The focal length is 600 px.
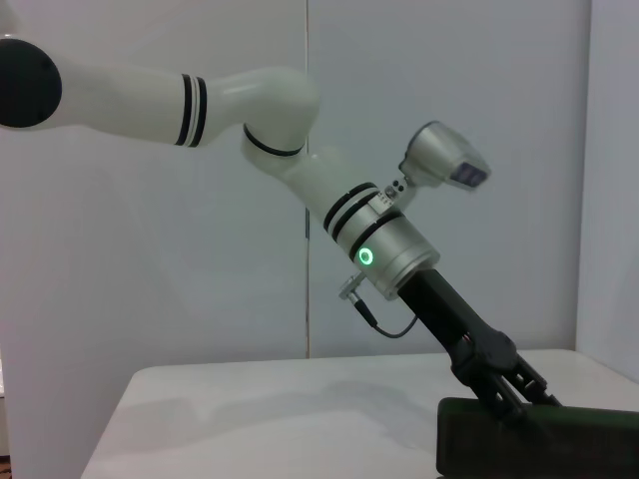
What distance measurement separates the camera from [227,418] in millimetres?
615

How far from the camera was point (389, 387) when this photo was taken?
2.335ft

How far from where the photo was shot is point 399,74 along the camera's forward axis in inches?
30.23

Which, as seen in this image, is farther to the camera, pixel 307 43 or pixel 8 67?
pixel 307 43

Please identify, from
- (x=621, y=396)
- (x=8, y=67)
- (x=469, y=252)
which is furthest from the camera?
(x=469, y=252)

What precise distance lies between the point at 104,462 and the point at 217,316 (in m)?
0.284

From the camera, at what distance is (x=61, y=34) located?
27.34 inches

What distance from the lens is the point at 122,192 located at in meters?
0.737

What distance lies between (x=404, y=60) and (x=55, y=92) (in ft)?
1.569

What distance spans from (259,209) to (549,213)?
400 millimetres

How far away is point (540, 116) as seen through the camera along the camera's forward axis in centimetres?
81.5

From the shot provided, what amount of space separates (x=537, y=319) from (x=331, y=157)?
487 mm

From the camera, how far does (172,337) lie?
2.560ft

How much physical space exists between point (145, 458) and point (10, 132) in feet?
1.371

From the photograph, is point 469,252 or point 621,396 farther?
point 469,252

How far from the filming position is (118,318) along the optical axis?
30.11 inches

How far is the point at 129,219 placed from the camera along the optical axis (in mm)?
745

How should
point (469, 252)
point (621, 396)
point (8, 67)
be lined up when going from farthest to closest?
point (469, 252)
point (621, 396)
point (8, 67)

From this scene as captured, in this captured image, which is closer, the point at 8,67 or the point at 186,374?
the point at 8,67

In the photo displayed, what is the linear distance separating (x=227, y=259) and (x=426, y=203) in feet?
0.895

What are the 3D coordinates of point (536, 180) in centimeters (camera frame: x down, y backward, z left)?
(-8.3, -82.8, -28.6)

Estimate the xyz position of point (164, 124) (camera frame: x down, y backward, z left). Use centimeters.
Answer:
(-8.7, -45.3, 12.1)

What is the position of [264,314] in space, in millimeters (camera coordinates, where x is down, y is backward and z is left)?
(98, -794, 82)
